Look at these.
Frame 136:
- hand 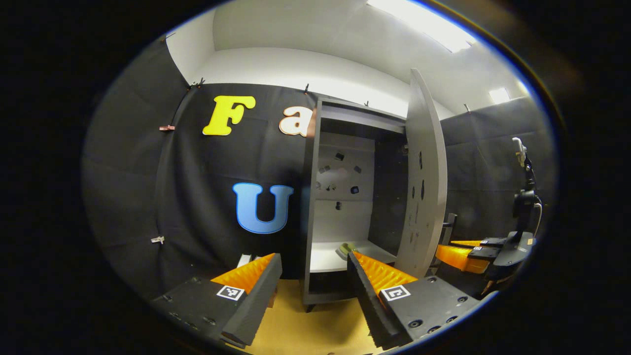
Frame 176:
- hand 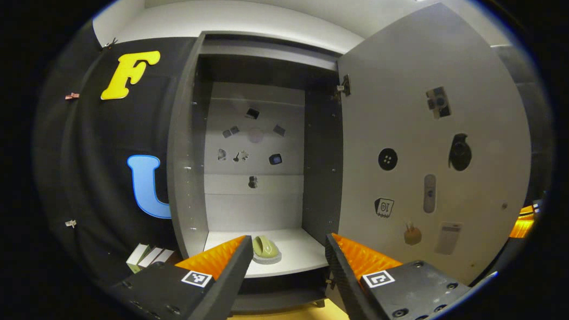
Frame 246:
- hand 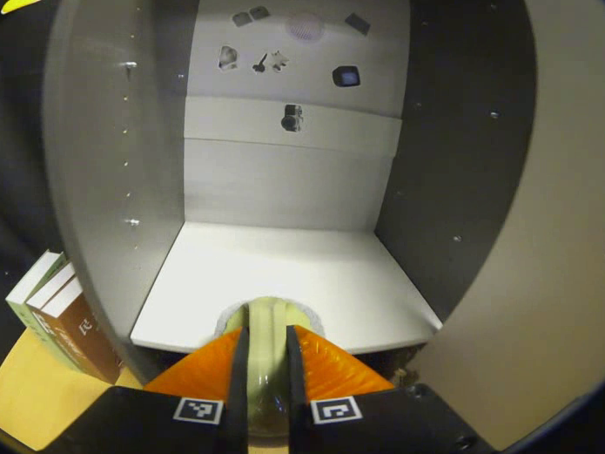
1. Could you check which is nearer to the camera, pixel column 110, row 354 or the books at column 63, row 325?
the books at column 63, row 325
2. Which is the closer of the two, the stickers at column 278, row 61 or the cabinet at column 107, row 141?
the cabinet
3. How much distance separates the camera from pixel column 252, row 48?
346 mm
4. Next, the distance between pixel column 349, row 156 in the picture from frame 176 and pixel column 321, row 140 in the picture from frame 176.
171 mm
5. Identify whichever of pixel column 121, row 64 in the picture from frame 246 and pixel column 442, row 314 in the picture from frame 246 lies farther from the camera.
pixel column 442, row 314 in the picture from frame 246
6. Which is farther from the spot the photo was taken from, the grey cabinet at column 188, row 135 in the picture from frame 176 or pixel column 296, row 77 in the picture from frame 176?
pixel column 296, row 77 in the picture from frame 176
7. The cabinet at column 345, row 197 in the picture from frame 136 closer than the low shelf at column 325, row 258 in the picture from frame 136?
nope
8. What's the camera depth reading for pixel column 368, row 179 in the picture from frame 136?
820 mm
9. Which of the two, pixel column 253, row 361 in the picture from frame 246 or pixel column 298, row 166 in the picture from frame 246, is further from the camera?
pixel column 298, row 166 in the picture from frame 246
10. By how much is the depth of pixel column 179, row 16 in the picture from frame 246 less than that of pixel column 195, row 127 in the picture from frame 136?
459 mm
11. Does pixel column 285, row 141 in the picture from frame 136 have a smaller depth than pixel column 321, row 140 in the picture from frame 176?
nope
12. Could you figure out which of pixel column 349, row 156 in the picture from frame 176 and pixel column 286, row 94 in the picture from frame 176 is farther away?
pixel column 286, row 94 in the picture from frame 176
